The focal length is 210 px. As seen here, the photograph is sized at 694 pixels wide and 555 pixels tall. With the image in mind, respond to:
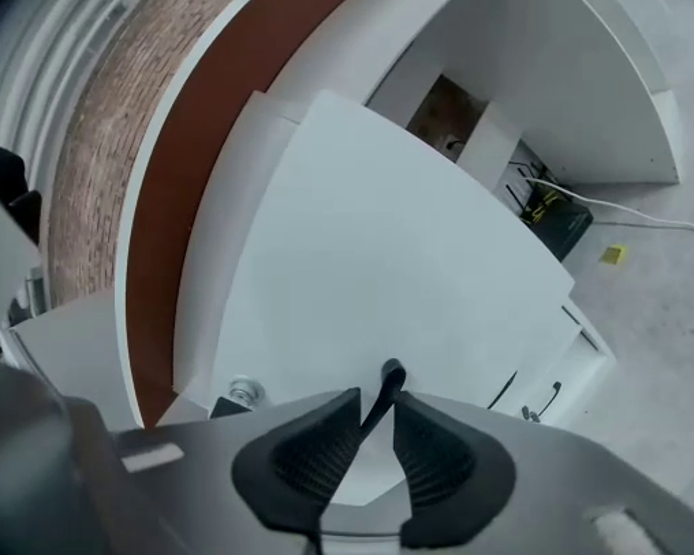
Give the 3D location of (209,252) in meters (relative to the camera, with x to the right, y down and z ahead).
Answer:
(-0.111, -0.021, 0.155)

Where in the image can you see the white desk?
(391, 250)

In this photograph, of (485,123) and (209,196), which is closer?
(209,196)

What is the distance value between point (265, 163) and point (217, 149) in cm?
4.2

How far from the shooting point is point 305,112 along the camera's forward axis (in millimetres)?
130

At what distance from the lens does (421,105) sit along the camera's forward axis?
1.746ft

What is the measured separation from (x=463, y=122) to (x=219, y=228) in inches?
30.48

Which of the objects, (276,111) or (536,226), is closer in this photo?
(276,111)

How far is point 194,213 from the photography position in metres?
0.15

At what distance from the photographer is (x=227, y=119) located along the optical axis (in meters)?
0.12

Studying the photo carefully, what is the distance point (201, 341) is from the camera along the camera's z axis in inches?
6.88

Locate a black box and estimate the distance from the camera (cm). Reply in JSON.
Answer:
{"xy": [548, 215], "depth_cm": 49.8}

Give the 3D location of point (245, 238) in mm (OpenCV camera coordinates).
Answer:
(-78, -30, 153)

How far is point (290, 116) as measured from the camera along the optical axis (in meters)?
0.13

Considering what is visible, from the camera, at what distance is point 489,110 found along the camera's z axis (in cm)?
45.3

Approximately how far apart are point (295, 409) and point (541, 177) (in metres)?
0.93

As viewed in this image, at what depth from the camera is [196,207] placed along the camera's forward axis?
0.481ft

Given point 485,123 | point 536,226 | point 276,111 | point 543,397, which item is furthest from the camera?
point 536,226

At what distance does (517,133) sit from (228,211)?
81.3cm
